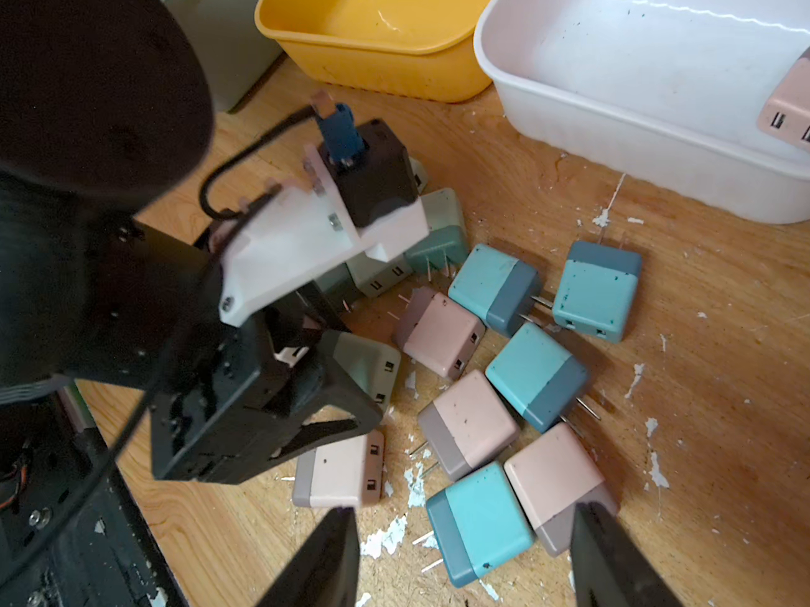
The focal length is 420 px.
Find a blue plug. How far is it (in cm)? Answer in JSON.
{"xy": [477, 525], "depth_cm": 20.9}
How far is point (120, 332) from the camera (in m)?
0.143
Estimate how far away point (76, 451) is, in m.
0.334
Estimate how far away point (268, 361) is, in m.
0.158
